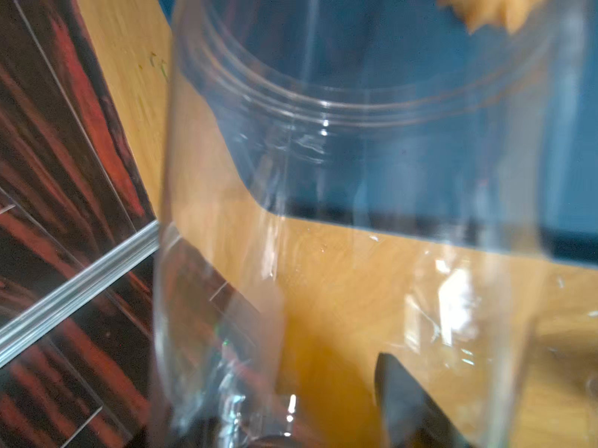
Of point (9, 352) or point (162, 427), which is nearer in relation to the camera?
point (162, 427)

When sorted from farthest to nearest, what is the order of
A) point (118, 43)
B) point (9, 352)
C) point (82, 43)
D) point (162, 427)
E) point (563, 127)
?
point (9, 352), point (82, 43), point (118, 43), point (563, 127), point (162, 427)

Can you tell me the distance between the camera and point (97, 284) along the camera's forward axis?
498 mm

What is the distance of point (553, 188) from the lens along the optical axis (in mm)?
105

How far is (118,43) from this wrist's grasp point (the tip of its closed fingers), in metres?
0.279

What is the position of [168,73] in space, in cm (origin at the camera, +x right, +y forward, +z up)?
(-10.5, 20.0, 11.3)

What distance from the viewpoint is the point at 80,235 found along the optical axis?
43.7 cm

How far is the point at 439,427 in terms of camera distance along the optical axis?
0.063 meters

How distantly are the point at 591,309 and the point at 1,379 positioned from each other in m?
0.762

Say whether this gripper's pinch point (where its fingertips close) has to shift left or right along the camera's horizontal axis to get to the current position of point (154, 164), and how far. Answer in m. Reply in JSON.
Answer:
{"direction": "left", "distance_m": 0.183}

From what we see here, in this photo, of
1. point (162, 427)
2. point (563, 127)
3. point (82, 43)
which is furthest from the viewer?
point (82, 43)

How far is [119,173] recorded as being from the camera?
424 millimetres

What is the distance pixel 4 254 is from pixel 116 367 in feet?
0.842

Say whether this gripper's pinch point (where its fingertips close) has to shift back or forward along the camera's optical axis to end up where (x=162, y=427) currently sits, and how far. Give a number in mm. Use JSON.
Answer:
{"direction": "back", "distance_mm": 34}

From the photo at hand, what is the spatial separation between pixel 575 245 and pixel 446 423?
10.6 centimetres

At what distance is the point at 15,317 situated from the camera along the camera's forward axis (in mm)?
415

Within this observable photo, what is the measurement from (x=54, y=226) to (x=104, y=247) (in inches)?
4.50

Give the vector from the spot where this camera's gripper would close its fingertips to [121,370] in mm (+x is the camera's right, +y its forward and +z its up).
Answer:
(-336, 371, -209)

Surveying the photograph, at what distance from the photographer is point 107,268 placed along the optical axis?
50.4 cm

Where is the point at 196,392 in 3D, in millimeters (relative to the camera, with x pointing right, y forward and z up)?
(-31, 74, -47)

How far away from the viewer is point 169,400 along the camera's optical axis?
0.220ft

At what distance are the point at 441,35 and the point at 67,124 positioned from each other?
1.415 feet

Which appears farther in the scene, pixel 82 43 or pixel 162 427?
pixel 82 43

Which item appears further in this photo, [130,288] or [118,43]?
[130,288]

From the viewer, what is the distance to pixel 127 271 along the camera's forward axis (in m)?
0.540

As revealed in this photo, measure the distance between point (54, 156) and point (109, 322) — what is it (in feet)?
1.053

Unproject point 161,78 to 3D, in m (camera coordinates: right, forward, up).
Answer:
(-0.117, 0.211, 0.116)
